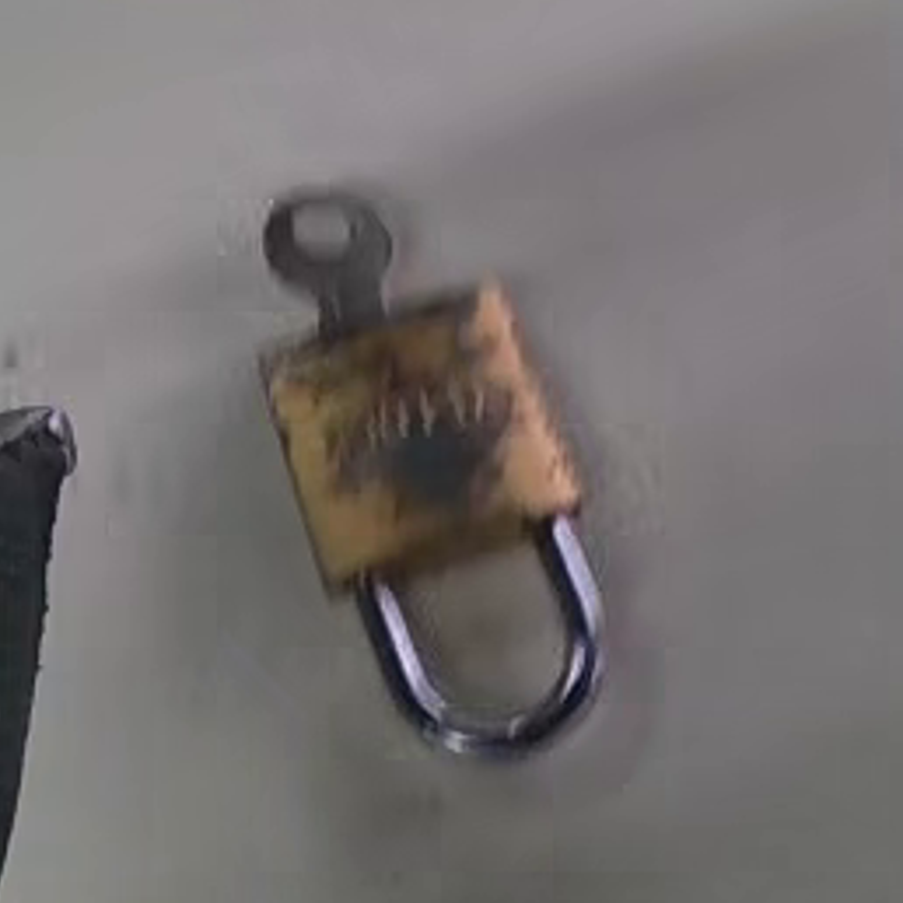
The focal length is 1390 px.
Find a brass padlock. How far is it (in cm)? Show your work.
Location: (421, 439)
Edges: (303, 505), (554, 429)
Size in the image = √((554 − 303)² + (505 − 429)²) = 262 px
Physical size ≈ 2.2 cm
Distance from the camera = focal length × physical size ÷ size in the image = 1390 × 2.2 ÷ 262 = 11.7 cm
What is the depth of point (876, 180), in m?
0.124
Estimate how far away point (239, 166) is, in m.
0.130
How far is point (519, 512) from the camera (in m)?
0.112
